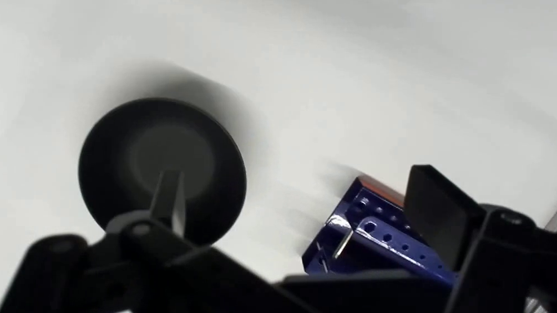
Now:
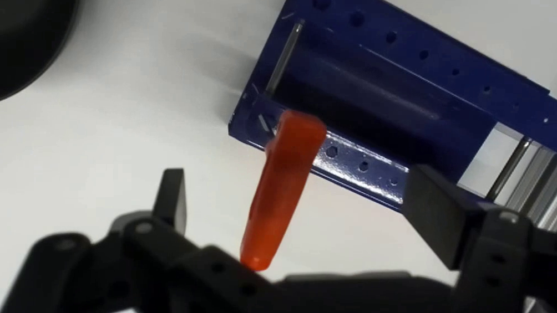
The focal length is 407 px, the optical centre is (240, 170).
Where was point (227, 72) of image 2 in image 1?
[304, 228]
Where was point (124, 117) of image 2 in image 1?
[234, 248]
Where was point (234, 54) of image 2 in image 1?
[310, 219]
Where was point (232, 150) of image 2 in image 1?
hidden
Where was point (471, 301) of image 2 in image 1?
on the gripper
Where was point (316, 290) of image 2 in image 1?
on the gripper
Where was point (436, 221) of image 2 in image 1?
on the gripper
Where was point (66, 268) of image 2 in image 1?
on the gripper
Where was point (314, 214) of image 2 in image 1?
out of view
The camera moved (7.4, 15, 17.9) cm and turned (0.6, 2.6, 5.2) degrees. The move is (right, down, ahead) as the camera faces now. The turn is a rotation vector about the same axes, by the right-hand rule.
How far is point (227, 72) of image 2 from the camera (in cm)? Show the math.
Match in image 1: (304, 228)
Lens distortion: small
Corrected for the turn = (304, 228) rotated by (-0.6, -2.6, -5.2) degrees = (290, 227)
Parallax in y = 227 - 72 = 155 px
Pixels from centre = 227 - 170 = 57 px
Depth = (focal length × move down - pixels from centre × move ahead) / parallax = (407 × 15 - 57 × 17.9) / 155 = (6105 - 1020.3) / 155 = 5084.7 / 155 = 32.8 cm
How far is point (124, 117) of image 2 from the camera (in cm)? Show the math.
Match in image 1: (234, 248)
Lens distortion: small
Corrected for the turn = (234, 248) rotated by (-0.6, -2.6, -5.2) degrees = (223, 254)
Parallax in y = 254 - 117 = 137 px
Pixels from centre = 254 - 170 = 84 px
Depth = (focal length × move down - pixels from centre × move ahead) / parallax = (407 × 15 - 84 × 17.9) / 137 = (6105 - 1503.6) / 137 = 4601.4 / 137 = 33.6 cm
